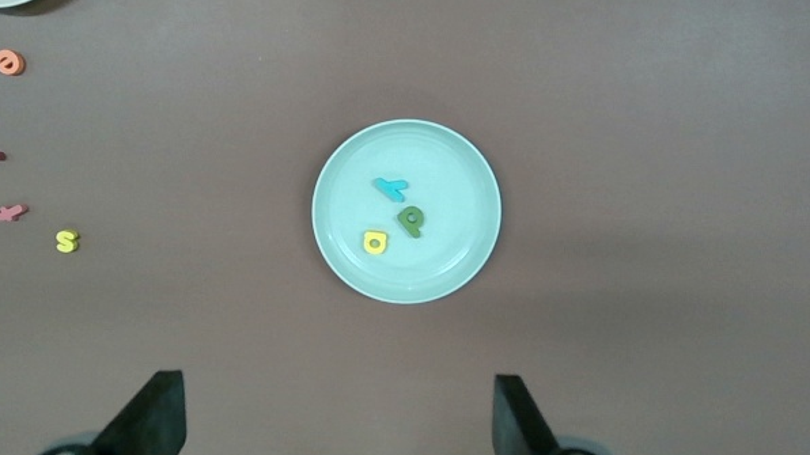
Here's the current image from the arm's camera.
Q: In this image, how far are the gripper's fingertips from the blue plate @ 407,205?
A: ~41.3 centimetres
